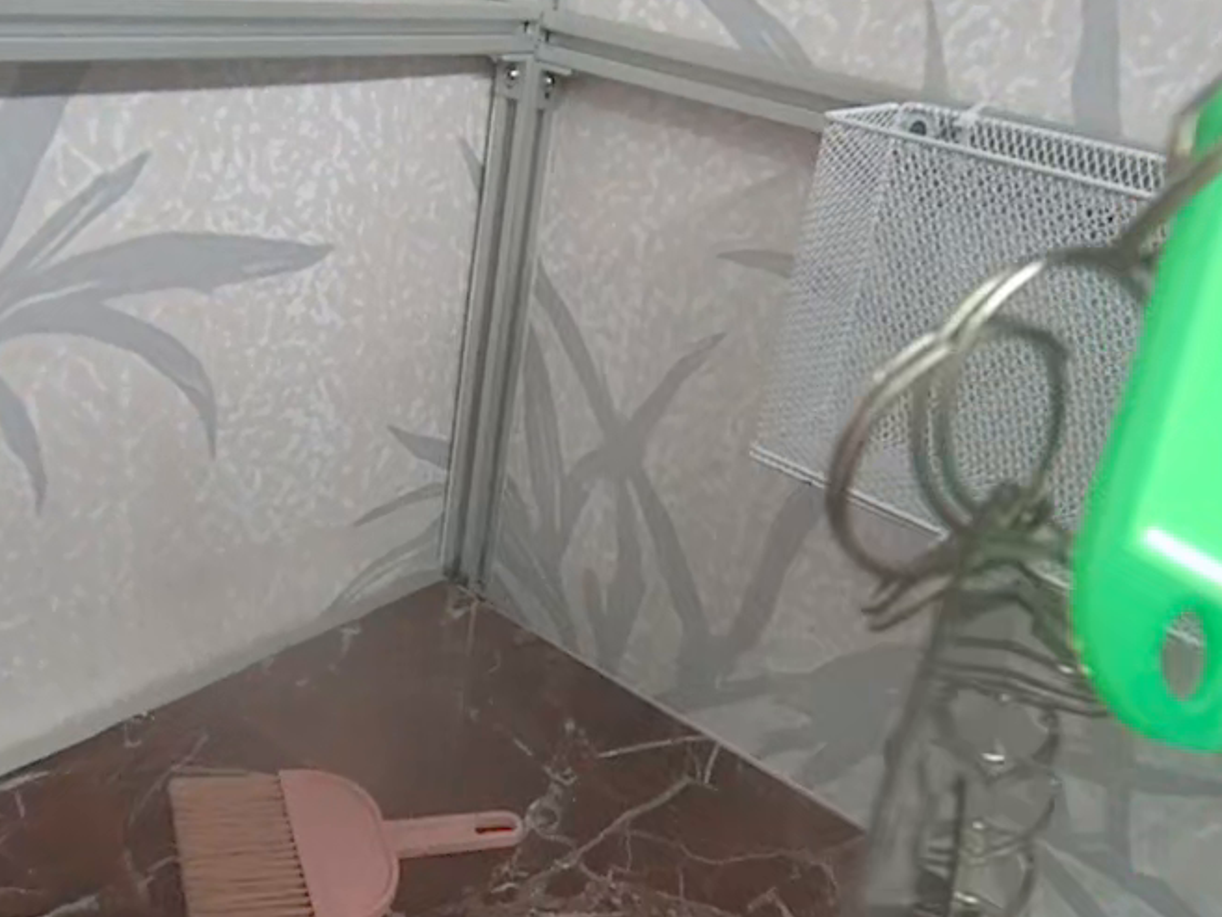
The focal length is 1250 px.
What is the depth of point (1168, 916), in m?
0.730
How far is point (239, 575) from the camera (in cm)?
86.6
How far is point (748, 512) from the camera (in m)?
0.861
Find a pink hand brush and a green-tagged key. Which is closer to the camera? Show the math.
Pink hand brush: at (296, 850), depth ≈ 68.3 cm
Green-tagged key: at (1215, 532), depth ≈ 8.5 cm
Depths: 8.5 < 68.3
Closer: green-tagged key
